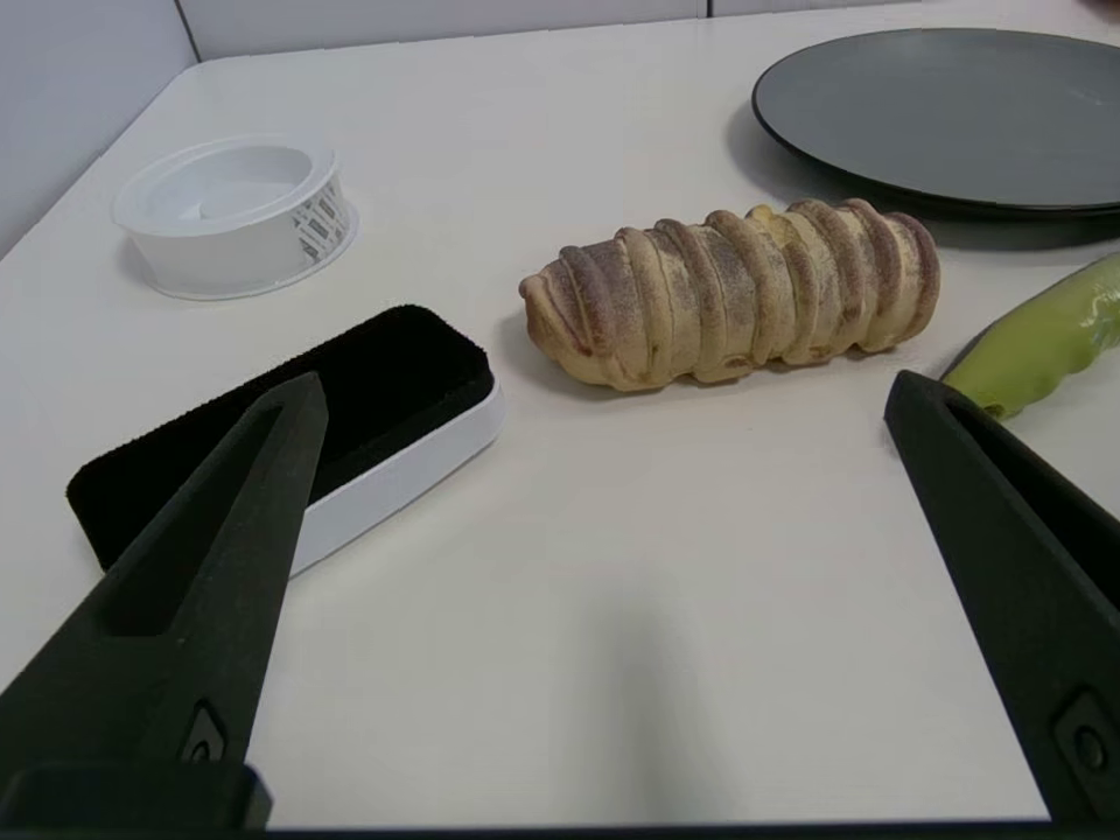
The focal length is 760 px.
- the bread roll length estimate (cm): 14.3
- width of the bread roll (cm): 5.9
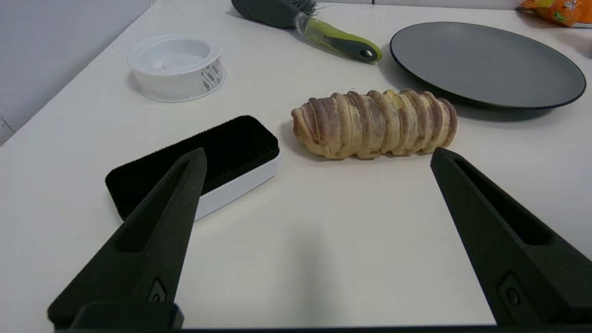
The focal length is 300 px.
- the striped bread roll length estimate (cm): 14.4
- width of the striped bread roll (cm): 6.1
